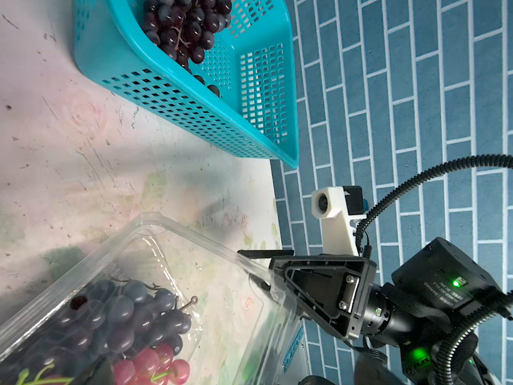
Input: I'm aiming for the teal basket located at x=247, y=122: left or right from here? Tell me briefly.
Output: Pretty sure it's right.
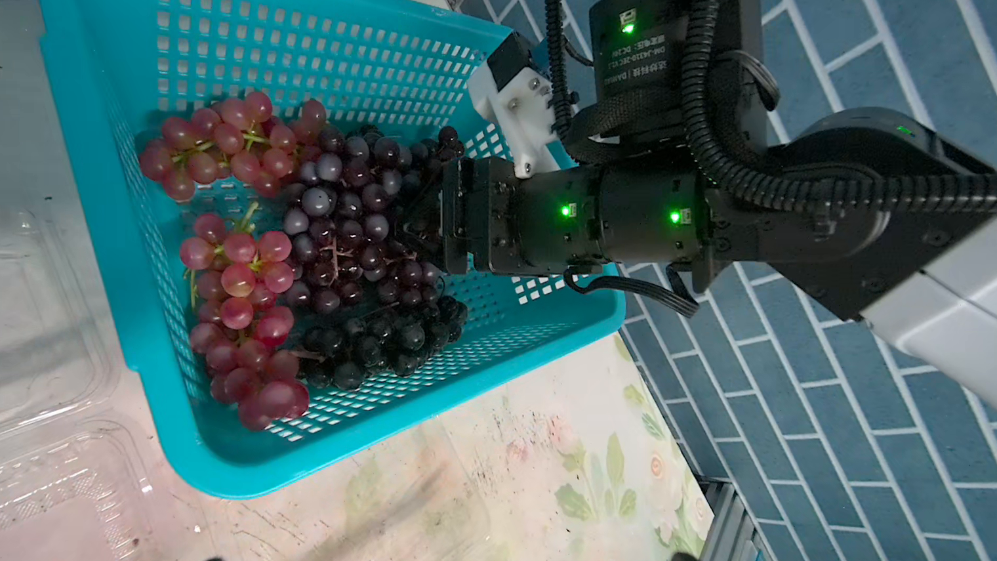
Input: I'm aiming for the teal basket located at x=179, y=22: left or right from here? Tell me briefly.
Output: Pretty sure it's left.
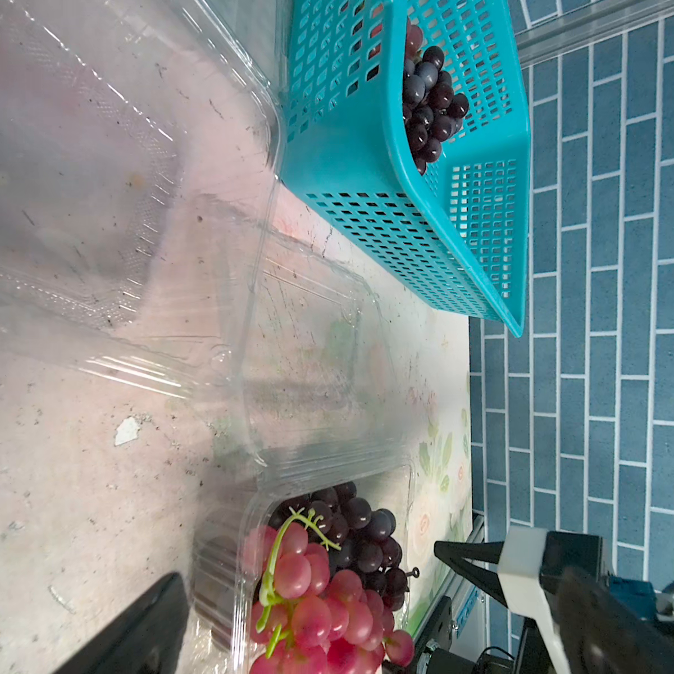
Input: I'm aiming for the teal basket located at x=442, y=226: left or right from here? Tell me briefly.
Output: Pretty sure it's right.
